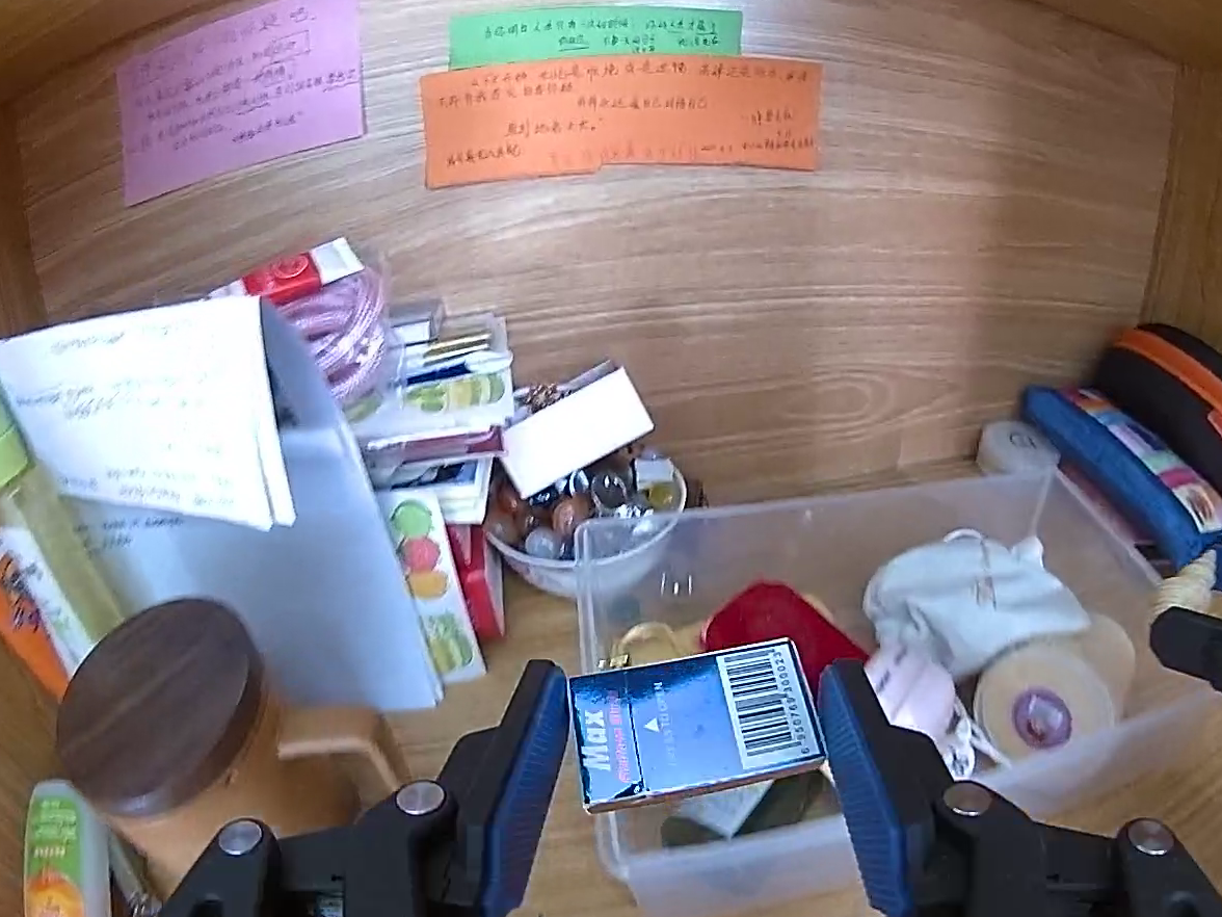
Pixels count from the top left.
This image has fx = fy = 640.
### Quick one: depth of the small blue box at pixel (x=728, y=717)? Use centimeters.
About 11.5 cm from the camera.

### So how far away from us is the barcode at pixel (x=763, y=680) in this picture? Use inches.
Estimated at 4.7 in.

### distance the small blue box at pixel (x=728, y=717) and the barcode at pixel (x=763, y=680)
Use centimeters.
About 1.0 cm.

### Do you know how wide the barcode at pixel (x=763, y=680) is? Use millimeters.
Best guess: 14 mm.

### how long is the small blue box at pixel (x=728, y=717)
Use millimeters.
I make the small blue box at pixel (x=728, y=717) about 45 mm.

